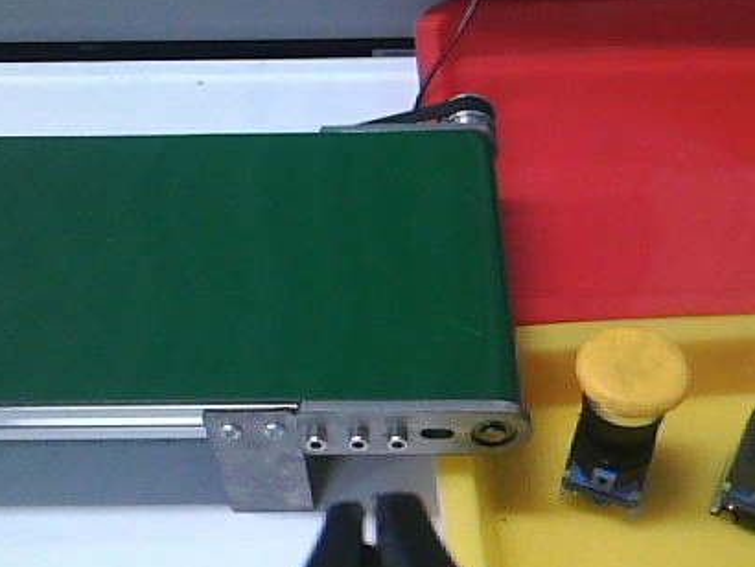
Which direction of camera yaw, left or right, would bring the yellow-capped button at column 632, row 370 closer to the middle of the image?
right
Facing the same way as the lens, would the yellow-capped button at column 632, row 370 be off to your left or right?
right
